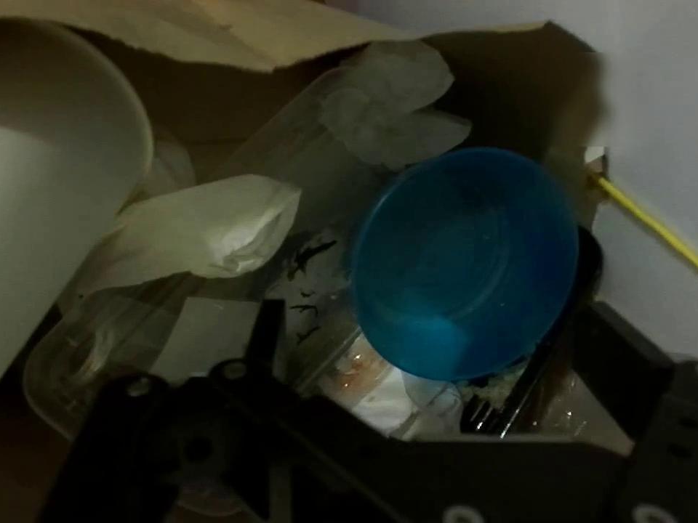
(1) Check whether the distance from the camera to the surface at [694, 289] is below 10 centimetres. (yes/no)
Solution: No
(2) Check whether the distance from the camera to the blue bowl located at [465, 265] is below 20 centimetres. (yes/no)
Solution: No
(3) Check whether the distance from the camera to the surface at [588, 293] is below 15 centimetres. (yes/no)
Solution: No
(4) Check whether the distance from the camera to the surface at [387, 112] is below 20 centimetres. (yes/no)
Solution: No
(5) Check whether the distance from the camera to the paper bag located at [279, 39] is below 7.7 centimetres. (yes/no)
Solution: No
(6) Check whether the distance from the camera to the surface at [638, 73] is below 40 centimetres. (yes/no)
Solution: Yes
